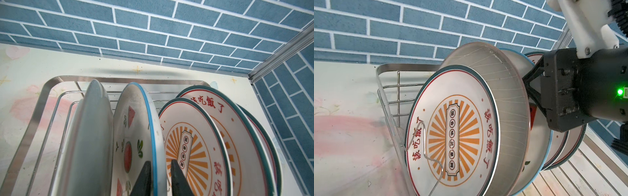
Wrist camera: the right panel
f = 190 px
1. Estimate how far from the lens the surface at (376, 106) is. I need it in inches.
about 15.7 in
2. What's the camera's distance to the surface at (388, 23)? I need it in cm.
about 47.1 cm
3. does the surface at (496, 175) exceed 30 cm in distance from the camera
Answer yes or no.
no
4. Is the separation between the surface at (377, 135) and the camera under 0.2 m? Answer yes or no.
no
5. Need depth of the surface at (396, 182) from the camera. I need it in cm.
about 30.0 cm
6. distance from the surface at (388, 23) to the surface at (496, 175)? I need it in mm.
about 416 mm
